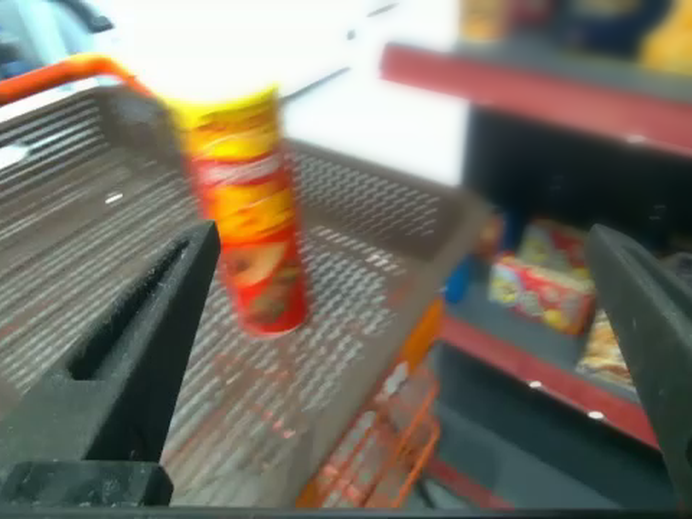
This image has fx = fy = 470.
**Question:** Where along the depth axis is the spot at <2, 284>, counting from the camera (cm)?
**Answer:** ~46.1 cm

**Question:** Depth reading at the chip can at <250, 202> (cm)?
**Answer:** ~29.7 cm

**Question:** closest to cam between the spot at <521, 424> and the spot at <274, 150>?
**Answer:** the spot at <274, 150>

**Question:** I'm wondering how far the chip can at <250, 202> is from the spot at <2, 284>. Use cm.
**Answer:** ~31.4 cm

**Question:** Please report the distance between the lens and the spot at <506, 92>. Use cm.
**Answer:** ~50.3 cm

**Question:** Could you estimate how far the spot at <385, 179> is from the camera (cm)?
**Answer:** ~44.1 cm

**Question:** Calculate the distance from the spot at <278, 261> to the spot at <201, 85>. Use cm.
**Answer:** ~12.3 cm

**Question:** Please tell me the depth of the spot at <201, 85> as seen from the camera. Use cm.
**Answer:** ~26.9 cm

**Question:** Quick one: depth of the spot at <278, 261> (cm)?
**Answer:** ~33.8 cm

